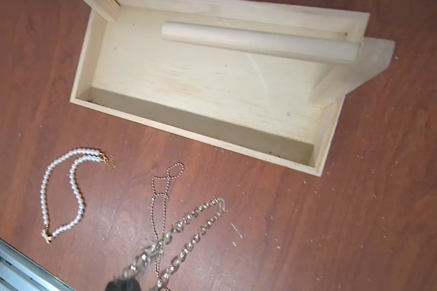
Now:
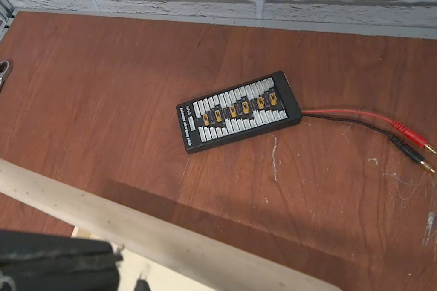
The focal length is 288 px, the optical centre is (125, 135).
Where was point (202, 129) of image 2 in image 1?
out of view
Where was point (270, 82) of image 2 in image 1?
out of view
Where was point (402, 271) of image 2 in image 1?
out of view
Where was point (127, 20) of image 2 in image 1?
out of view
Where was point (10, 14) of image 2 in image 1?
out of view
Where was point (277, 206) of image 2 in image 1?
out of view
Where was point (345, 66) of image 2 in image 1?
out of view
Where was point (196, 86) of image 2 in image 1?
out of view
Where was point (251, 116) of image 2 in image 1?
out of view
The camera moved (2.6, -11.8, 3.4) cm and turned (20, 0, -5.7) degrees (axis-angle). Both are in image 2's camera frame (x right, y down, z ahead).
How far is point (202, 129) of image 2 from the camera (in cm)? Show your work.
Match in image 1: out of view, so can't triangulate
Depth ≈ 38.1 cm
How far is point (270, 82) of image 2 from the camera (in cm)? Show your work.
Match in image 1: out of view, so can't triangulate
Depth ≈ 36.8 cm
